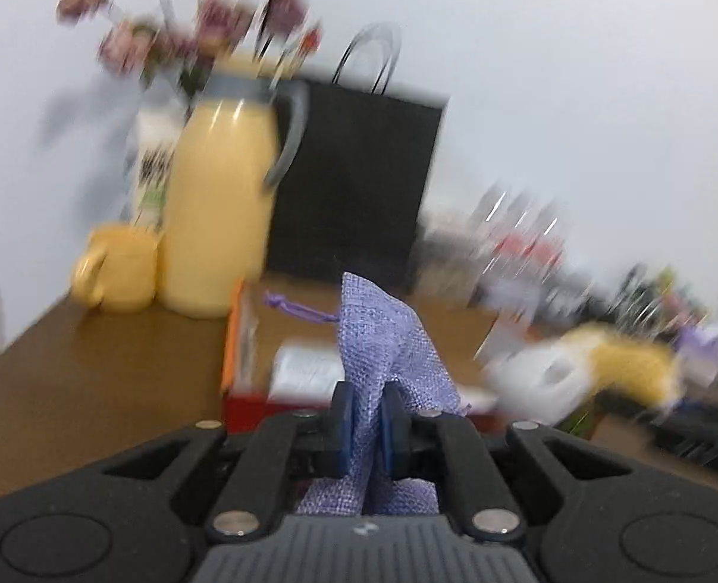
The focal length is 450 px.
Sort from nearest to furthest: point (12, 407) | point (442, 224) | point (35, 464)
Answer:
1. point (35, 464)
2. point (12, 407)
3. point (442, 224)

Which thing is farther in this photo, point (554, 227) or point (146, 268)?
point (554, 227)

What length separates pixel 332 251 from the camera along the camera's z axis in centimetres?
67.1

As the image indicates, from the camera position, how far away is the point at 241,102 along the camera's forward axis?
18.63 inches

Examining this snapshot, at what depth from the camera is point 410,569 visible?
50mm

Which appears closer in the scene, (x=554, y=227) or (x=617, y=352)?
(x=617, y=352)

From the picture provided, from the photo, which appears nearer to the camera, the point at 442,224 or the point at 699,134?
the point at 442,224

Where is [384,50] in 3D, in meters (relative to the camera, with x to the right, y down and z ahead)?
(0.042, -0.411, 0.680)

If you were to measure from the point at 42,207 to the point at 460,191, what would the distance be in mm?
800

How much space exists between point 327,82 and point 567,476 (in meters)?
0.637

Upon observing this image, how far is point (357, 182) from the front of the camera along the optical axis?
64.6 centimetres

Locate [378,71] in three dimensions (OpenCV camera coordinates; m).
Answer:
(0.032, -0.375, 0.692)

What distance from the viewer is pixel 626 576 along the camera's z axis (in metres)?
0.042

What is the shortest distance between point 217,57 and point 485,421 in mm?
483

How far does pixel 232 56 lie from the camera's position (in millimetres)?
459

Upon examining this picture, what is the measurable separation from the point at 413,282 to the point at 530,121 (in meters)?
0.387

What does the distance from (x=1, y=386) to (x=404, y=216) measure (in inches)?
22.44

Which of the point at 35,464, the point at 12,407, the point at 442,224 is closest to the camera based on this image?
the point at 35,464

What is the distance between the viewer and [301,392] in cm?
33.9

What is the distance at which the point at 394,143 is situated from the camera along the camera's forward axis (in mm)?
630

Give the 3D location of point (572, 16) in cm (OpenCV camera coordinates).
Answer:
(41.9, -54.2, 67.9)

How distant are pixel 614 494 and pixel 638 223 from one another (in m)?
0.995

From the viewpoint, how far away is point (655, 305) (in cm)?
81.4
